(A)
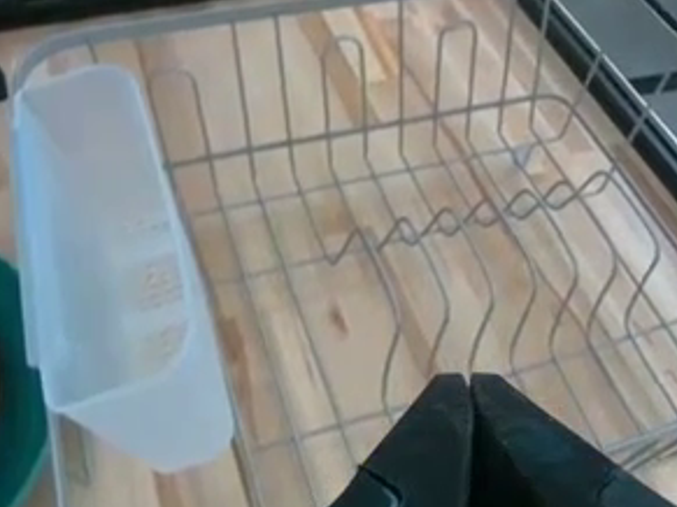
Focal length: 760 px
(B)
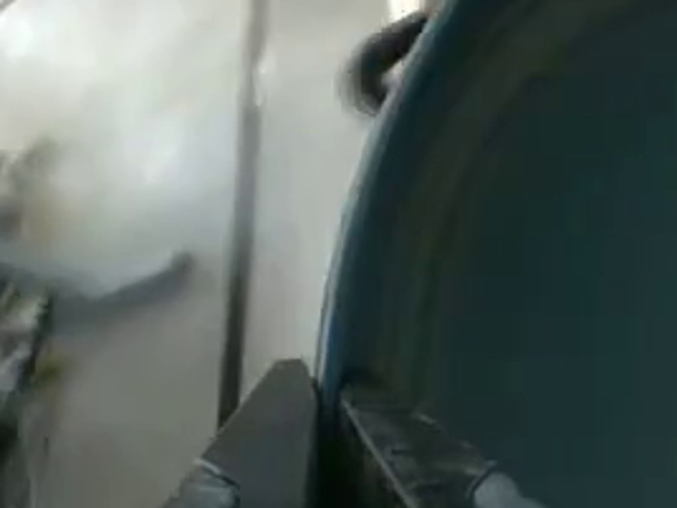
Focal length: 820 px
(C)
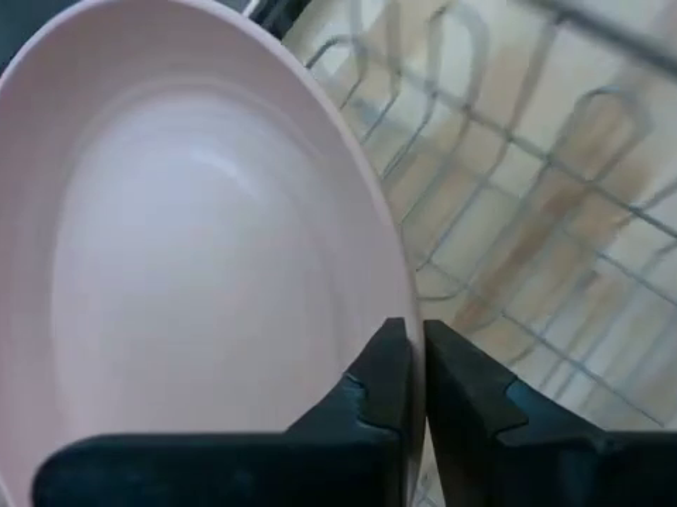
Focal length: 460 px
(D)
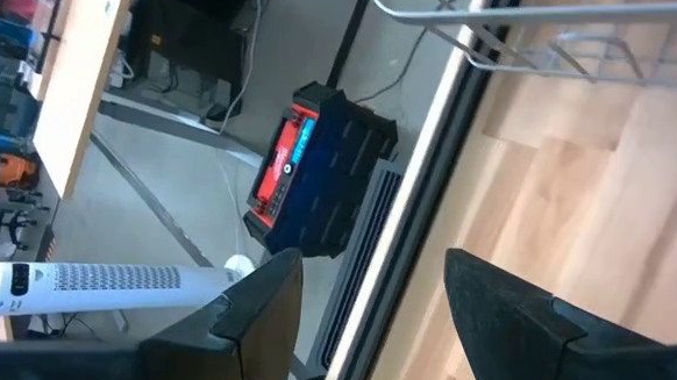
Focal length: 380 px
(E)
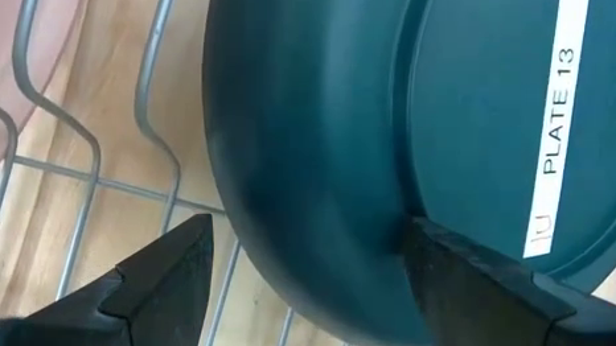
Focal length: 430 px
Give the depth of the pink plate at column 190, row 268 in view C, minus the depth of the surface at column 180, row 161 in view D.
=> -88.9 in
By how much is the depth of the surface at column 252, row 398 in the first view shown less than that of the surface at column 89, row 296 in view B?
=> 66.9 in
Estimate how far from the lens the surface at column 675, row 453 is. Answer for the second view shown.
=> around 5.8 in
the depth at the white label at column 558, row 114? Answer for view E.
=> around 5.0 in
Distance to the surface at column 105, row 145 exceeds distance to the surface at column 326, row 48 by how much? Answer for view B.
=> around 23.1 in
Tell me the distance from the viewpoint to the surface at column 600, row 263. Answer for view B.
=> around 5.7 in
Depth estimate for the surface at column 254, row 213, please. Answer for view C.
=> around 5.6 in
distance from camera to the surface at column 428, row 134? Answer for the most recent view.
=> around 4.2 in
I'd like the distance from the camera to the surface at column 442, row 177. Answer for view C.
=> around 12.1 in
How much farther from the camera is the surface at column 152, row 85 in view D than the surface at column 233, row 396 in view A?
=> 53.5 in
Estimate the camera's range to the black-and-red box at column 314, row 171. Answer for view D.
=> around 45.2 in
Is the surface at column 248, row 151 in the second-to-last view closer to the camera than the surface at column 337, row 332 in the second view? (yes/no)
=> no
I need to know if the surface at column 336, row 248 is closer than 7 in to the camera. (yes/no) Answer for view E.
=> yes
